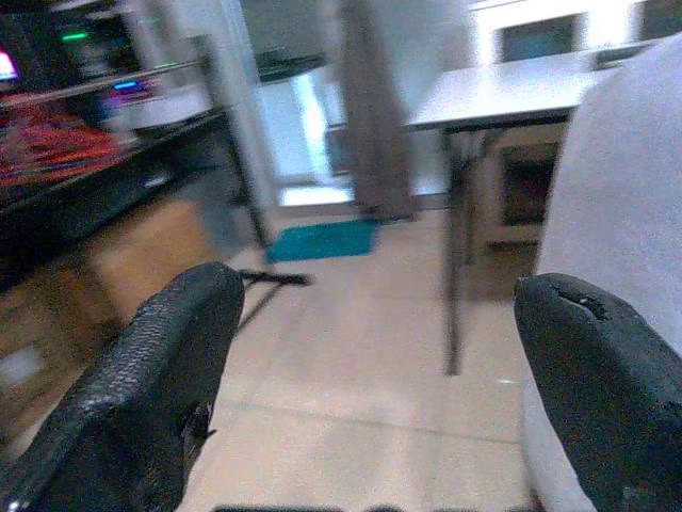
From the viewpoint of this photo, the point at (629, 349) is 2.6 inches away.
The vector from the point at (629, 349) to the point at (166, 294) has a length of 3.0 inches.
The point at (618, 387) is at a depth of 2.6 inches.
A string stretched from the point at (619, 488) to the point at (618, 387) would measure 0.7 inches.
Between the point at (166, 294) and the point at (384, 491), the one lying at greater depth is the point at (384, 491).
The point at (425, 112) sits 34.3 inches from the camera.
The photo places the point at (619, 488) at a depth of 2.7 inches.
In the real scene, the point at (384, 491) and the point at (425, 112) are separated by 31.0 inches, point to point.
